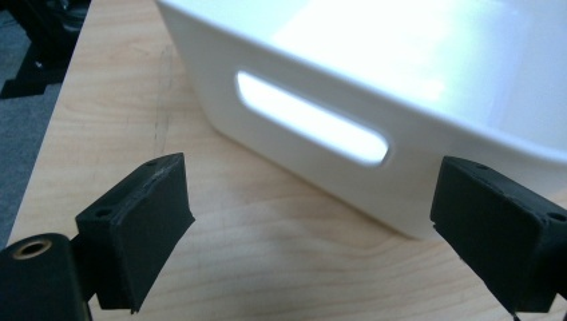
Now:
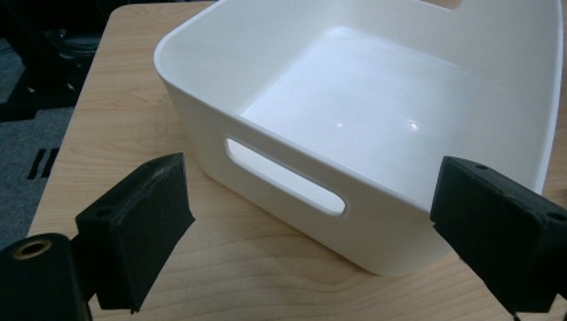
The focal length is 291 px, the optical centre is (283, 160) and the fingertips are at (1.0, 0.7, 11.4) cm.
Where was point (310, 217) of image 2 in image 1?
[339, 171]
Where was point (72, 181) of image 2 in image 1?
[70, 140]
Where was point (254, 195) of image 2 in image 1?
[271, 150]
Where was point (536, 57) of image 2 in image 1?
out of view
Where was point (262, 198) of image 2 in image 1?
[281, 153]
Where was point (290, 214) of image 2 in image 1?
[314, 169]
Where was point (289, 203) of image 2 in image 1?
[313, 156]
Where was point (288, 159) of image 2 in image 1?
[317, 91]
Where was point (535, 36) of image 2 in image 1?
out of view
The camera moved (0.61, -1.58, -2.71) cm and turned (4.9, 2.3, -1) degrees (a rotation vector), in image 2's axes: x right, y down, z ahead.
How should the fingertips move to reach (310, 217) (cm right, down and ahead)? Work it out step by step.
Same point in image 1: (339, 171)
Lens distortion: small
Corrected for the turn = (339, 171) rotated by (-4.9, -2.3, 1) degrees = (327, 197)
Shift in y = 197 - 217 = -20 px
Pixels from centre = 197 - 160 = 37 px
Depth = (focal length × move down - pixels from centre × move ahead) / shift = (291 × (-1.58) - 37 × (-2.71)) / (-20) = (-459.78 - (-100.27)) / (-20) = -359.51 / (-20) = 18.0 cm
Right of the camera = (x - centre x) × depth / focal length = (310 - 283) × 18.0 / 291 = 1.7 cm
Down from the camera = (y - centre y) × depth / focal length = (217 - 160) × 18.0 / 291 = 3.5 cm
From the fingertips = (right, down, depth) - fingertips = (1.7, 3.5, 18.0) - (1.0, 0.7, 11.4) = (0.7, 2.8, 6.6) cm
Would the fingertips close on that exact spot? no
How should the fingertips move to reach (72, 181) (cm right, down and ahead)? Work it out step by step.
Same point in image 1: (70, 140)
Lens distortion: small
Corrected for the turn = (70, 140) rotated by (-4.9, -2.3, 1) degrees = (52, 161)
Shift in x = 52 - 72 = -20 px
Pixels from centre = 52 - 283 = -231 px
Depth = (focal length × move right - pixels from centre × move ahead) / shift = (291 × 0.61 - (-231) × (-2.71)) / (-20) = (177.51 - 626.01) / (-20) = -448.5 / (-20) = 22.4 cm
Right of the camera ≈ -16.4 cm
Down from the camera ≈ 1.6 cm
From the fingertips = (right, down, depth) - fingertips = (-16.4, 1.6, 22.4) - (1.0, 0.7, 11.4) = (-17.4, 0.9, 11.0) cm
Would the fingertips close on that exact spot? no
